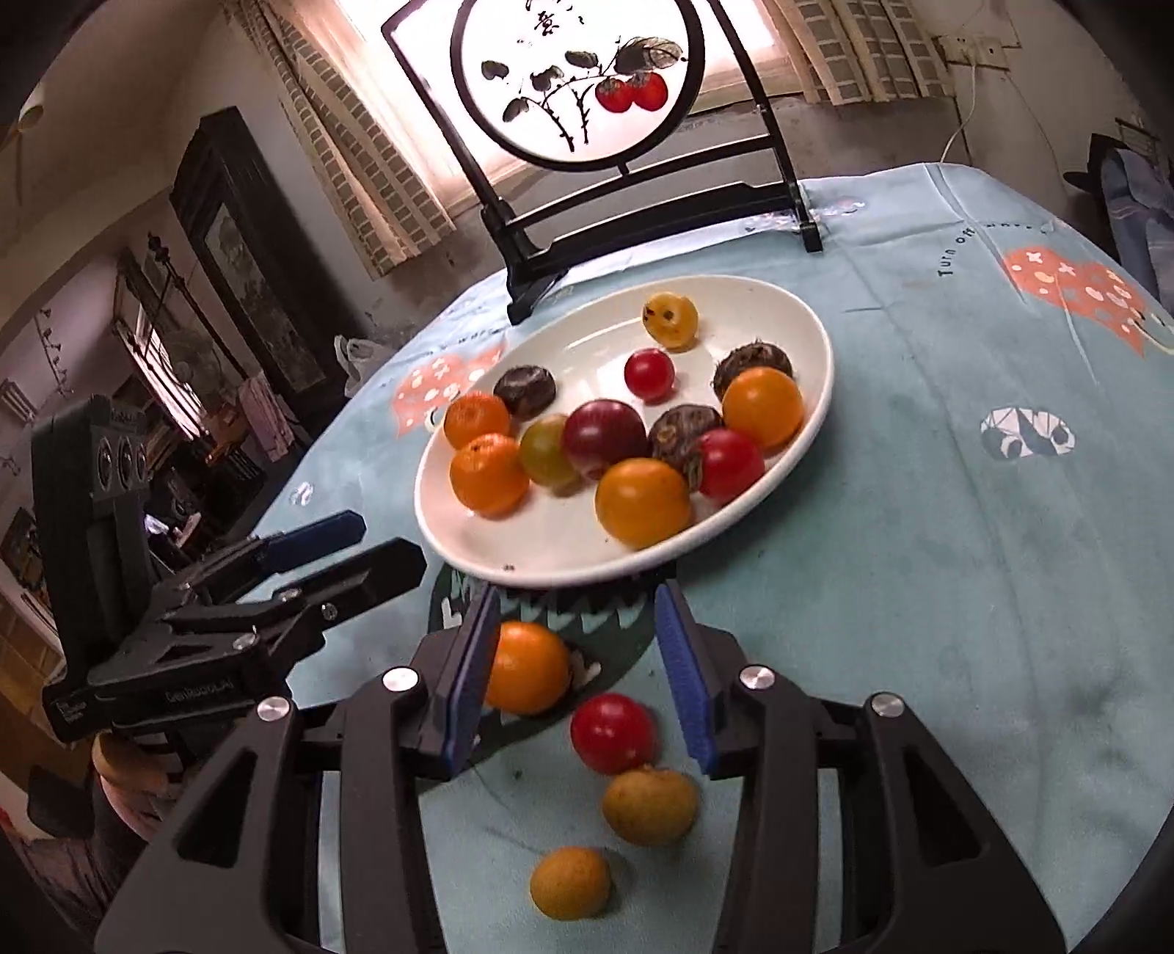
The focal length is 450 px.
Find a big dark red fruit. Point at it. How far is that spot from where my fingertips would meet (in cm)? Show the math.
Where the fingertips would meet: at (585, 604), depth: about 12.9 cm
Big dark red fruit: at (605, 432), depth: about 19.6 cm
Forward = object depth - fingertip depth = 19.6 - 12.9 = 6.7 cm
Right of the fingertips: about 0.9 cm
Down from the fingertips: about -5.7 cm
Straight-line distance = sqrt(forward^2 + right^2 + down^2) = sqrt(6.7^2 + 0.9^2 + (-5.7)^2) = 8.8 cm
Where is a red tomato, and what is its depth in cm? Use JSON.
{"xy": [613, 733], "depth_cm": 12.5}
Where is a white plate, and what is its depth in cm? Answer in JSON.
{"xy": [552, 541], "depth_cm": 22.3}
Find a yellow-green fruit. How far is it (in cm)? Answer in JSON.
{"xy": [650, 806], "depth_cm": 10.3}
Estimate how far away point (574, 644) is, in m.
0.184
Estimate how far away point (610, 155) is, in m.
0.400
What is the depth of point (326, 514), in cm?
38.0
